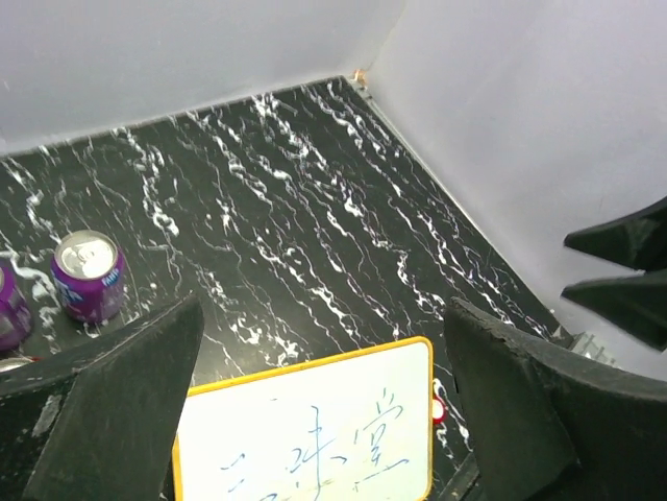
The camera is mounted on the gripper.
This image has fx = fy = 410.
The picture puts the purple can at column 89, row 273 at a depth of 391 mm.
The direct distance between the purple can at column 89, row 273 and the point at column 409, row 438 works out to 393 mm.
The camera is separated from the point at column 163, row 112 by 663 mm.
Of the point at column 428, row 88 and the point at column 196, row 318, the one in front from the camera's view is the point at column 196, row 318.
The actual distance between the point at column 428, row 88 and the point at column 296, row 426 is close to 742 mm.
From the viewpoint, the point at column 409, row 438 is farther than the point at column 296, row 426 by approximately 78 mm.
